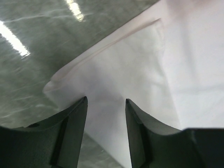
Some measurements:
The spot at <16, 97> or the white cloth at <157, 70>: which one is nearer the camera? the spot at <16, 97>
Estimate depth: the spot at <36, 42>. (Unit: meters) 0.12 m
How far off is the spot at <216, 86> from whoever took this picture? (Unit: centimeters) 24 cm
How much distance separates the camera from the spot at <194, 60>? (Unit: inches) 8 in
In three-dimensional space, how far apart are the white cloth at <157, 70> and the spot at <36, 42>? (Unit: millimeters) 138 mm
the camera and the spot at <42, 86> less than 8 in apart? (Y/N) Y
